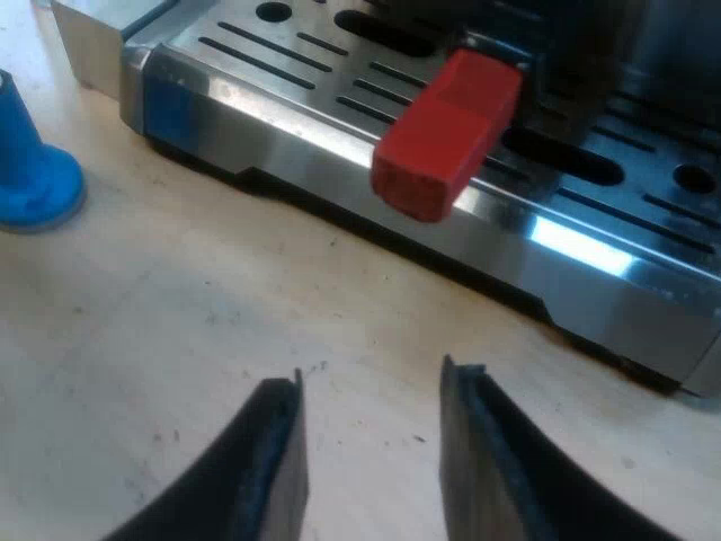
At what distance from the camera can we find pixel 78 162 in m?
0.351

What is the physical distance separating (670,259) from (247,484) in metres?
0.236

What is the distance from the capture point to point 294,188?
0.335 m

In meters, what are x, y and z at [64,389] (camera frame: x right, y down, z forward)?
(-0.126, 0.044, 0.287)

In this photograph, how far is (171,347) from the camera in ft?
0.992

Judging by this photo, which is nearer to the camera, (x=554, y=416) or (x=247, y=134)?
(x=554, y=416)

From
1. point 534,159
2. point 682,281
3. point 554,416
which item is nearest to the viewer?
point 682,281

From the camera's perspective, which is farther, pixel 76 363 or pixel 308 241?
pixel 308 241

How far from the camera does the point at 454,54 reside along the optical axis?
188mm

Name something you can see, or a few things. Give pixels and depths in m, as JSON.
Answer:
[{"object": "drip tray", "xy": [282, 79], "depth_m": 0.329}, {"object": "blue tamper", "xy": [28, 169], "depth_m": 0.325}]

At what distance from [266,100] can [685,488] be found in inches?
9.64

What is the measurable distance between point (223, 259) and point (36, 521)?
5.37 inches

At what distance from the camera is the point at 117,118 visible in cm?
39.0

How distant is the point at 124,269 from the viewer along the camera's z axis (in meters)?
0.327

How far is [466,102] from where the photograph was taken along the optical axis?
0.177m

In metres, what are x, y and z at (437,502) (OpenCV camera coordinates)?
(0.026, 0.085, 0.267)

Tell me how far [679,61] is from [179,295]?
0.262 meters

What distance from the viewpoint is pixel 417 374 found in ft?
0.987
